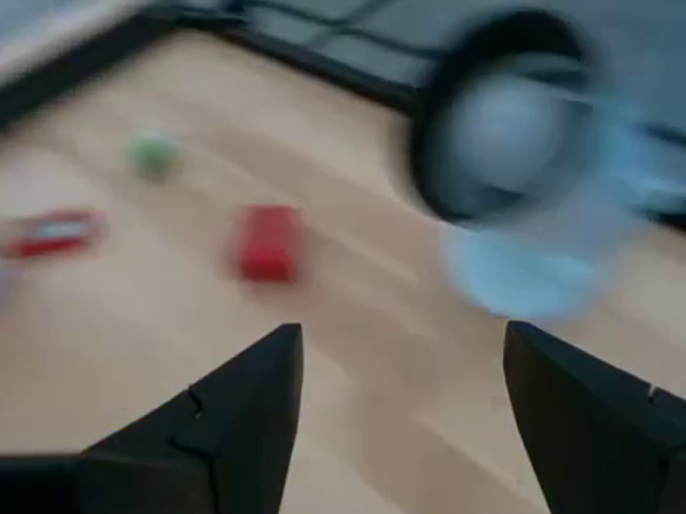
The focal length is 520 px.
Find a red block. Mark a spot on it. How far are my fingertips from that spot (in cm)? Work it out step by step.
Where the fingertips would meet: at (410, 346), depth ~ 10.9 cm
Red block: at (270, 240), depth ~ 39.2 cm
Ahead = object depth - fingertip depth = 39.2 - 10.9 = 28.3 cm
Right of the fingertips ~ -7.8 cm
Down from the fingertips ~ -3.1 cm
Straight-line distance = sqrt(ahead**2 + right**2 + down**2) = sqrt(28.3**2 + (-7.8)**2 + (-3.1)**2) = 29.5 cm
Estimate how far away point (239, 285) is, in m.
0.401
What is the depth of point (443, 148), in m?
0.294
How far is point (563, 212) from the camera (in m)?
0.256
